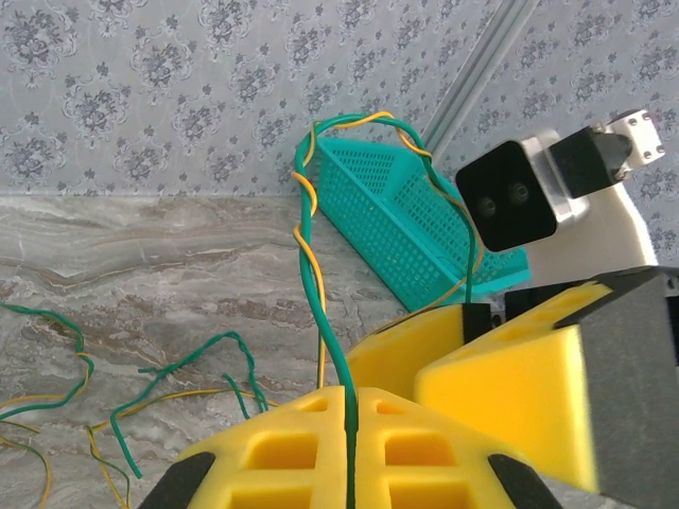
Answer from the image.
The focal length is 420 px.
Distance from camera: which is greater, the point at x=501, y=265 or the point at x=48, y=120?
The point at x=501, y=265.

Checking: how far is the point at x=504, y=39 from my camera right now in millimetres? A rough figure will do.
About 732 millimetres.

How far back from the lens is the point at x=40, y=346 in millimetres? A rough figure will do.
About 333 millimetres.

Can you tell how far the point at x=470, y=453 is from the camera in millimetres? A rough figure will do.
About 64 millimetres.

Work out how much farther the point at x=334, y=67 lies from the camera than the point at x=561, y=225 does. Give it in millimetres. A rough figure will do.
About 443 millimetres.

